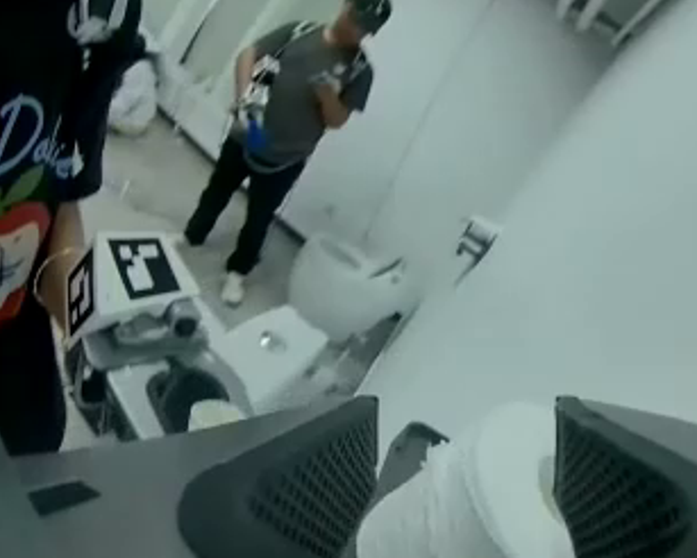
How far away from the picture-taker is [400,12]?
70.73 inches

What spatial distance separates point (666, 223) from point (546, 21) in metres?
2.142

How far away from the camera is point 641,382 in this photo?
0.556 ft

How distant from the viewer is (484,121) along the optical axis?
69.92 inches

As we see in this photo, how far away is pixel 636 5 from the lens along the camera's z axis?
1031 mm

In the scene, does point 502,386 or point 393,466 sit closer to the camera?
point 393,466

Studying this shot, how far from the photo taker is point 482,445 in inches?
5.09

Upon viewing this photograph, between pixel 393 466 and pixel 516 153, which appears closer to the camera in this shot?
pixel 393 466

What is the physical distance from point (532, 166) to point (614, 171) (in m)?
1.501

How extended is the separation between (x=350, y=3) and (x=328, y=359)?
5.139ft

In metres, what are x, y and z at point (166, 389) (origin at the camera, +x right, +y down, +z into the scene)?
(-0.132, 0.079, 0.248)

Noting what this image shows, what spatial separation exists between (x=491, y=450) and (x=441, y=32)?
2.306 meters

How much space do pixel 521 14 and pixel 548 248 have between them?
195.8 cm

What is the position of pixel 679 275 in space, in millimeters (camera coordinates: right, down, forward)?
(243, 7, 179)

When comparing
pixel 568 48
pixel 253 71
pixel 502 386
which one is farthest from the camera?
pixel 568 48

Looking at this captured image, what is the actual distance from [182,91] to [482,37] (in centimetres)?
228.7

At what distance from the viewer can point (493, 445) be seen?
130 mm

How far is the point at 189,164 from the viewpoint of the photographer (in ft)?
7.942

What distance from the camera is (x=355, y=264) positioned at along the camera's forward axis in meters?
1.809

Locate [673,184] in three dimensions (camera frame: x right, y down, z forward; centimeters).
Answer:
(33.6, -9.2, 24.5)

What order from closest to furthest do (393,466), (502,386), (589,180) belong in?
(393,466)
(502,386)
(589,180)

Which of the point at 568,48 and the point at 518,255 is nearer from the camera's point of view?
the point at 518,255

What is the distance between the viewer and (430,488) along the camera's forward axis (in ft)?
0.448
